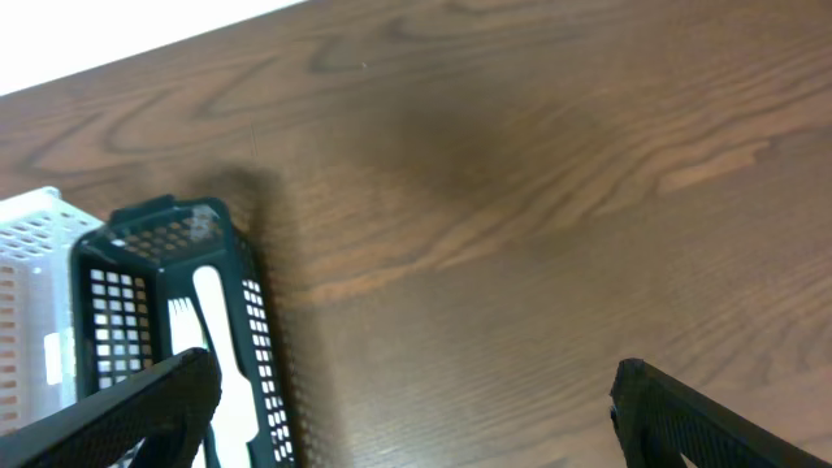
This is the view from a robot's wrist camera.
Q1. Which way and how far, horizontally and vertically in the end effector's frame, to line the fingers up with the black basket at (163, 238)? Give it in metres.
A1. The gripper should go 0.213 m left and 0.082 m down.

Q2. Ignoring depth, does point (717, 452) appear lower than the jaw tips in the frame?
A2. Yes.

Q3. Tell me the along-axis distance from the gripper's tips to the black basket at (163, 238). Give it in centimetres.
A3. Approximately 24.9 cm.

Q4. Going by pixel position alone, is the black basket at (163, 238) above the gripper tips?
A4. Yes.

